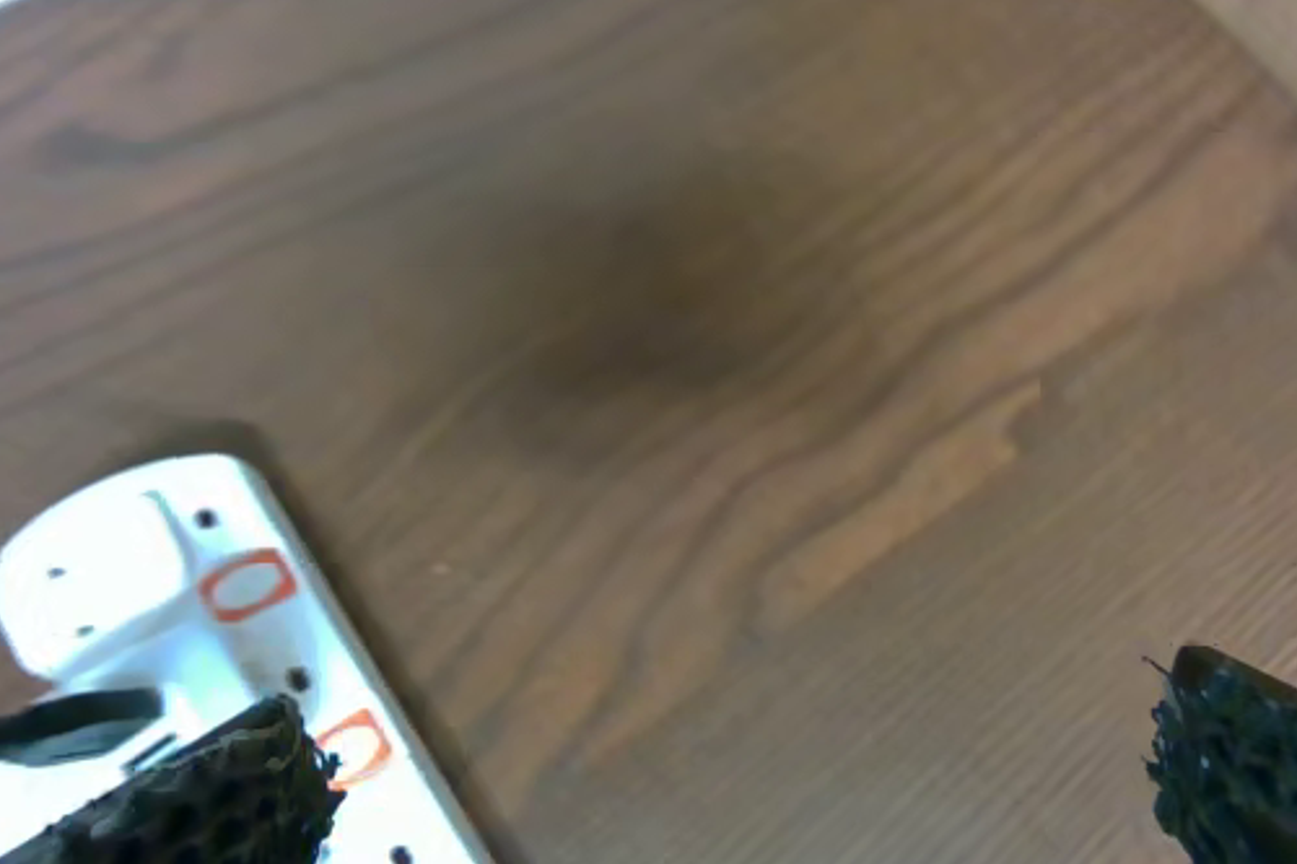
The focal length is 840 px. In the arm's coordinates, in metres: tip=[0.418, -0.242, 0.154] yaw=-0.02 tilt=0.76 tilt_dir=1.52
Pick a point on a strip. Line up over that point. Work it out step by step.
Strip: at (133, 660)
Where the gripper would land: (690, 742)
Offset right in the image ≈ -0.147 m
Offset up in the image ≈ 0.018 m
Image right, in the arm's axes = (cos(yaw), sin(yaw)) = (cos(-0.02), sin(-0.02)) = (1.000, -0.020)
Image up, in the arm's axes = (-sin(yaw), cos(yaw)) = (0.020, 1.000)
Move = offset right · image right + offset up · image up = -0.147 · (1.000, -0.020) + 0.018 · (0.020, 1.000) = (-0.147, 0.021) m
Goal = tip + move = (0.418, -0.242) + (-0.147, 0.021) = (0.271, -0.221) m
Length of the move = √((-0.147)² + 0.021²) = 0.148 m
Lined up to begin with (within 0.02 m)? 0.148 ≥ 0.02, so no
